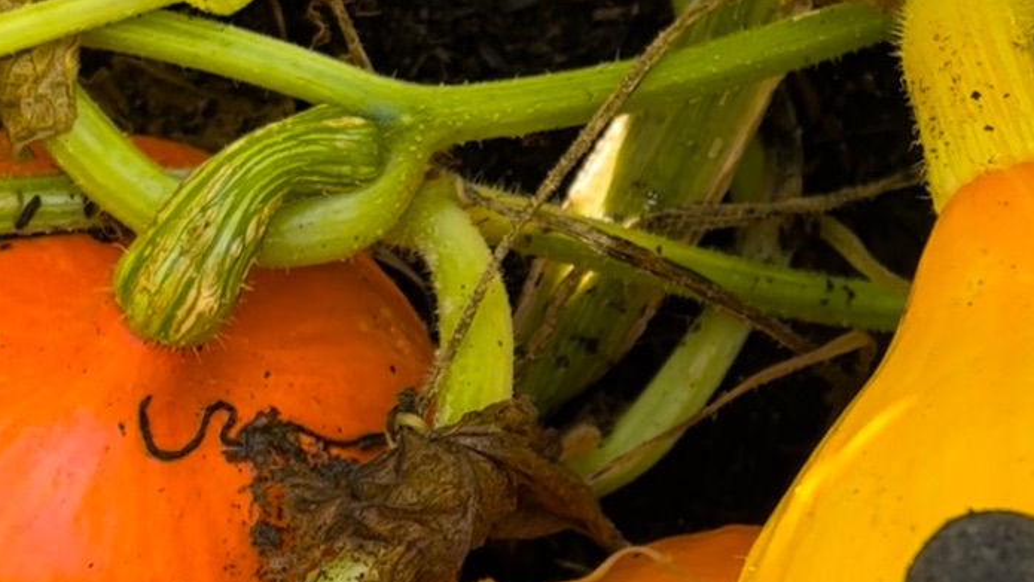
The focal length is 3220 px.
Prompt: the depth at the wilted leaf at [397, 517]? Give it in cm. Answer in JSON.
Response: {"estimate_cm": 59.5}

